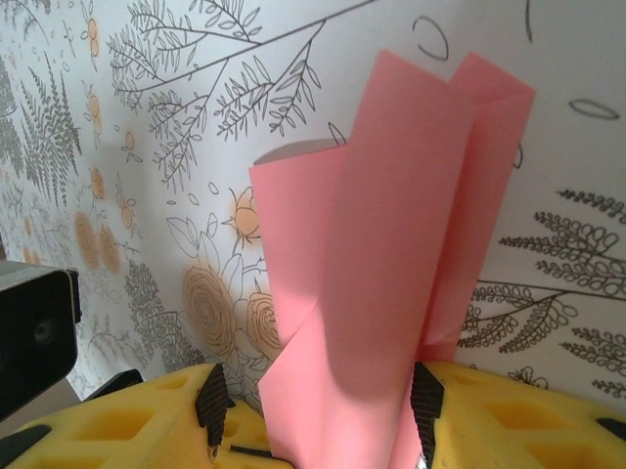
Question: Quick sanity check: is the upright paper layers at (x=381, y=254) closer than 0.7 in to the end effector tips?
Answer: No.

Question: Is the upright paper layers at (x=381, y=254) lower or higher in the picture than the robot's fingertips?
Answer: Higher.

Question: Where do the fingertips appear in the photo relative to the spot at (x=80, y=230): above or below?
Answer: Below.

